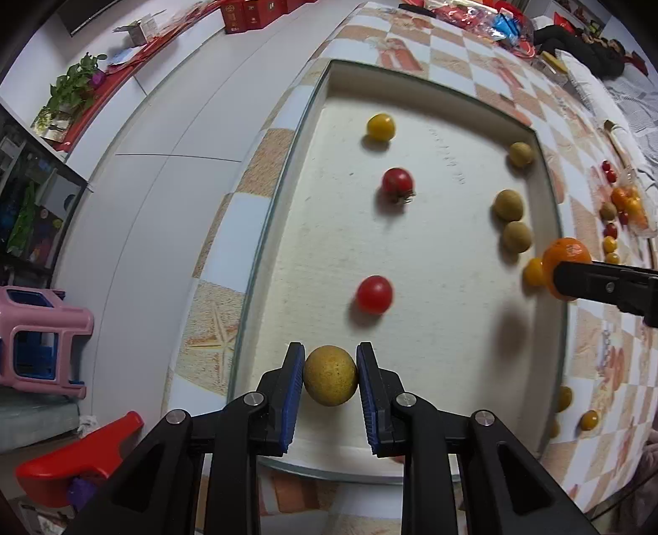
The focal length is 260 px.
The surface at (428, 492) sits 3.9 cm from the camera.
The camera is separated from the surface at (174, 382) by 13.6 cm.
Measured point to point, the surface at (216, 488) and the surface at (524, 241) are 21.2 cm apart.
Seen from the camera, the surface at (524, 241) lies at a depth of 14.8 cm.
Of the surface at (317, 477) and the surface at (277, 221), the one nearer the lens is the surface at (317, 477).
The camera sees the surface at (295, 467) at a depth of 10.1 cm.
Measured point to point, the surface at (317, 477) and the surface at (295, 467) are 1.2 cm apart.
